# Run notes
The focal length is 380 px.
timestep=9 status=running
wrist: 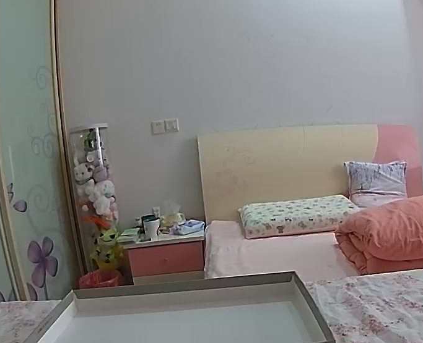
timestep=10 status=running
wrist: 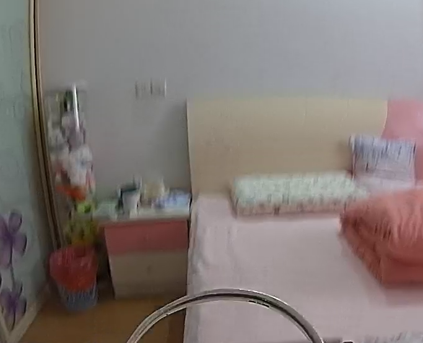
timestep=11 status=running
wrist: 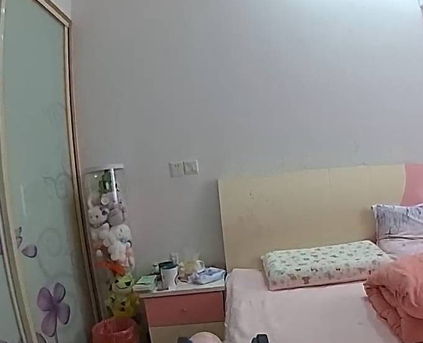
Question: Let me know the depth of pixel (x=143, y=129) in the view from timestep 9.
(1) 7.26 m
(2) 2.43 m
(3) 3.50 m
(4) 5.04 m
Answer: (2) 2.43 m

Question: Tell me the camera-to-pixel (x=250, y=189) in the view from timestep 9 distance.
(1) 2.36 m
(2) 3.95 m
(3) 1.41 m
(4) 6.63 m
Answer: (1) 2.36 m

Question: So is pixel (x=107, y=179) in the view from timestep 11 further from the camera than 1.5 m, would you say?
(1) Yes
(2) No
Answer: (1) Yes

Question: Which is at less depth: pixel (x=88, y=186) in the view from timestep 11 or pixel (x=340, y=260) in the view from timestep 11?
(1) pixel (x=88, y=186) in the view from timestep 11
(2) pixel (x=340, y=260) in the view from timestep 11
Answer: (2) pixel (x=340, y=260) in the view from timestep 11

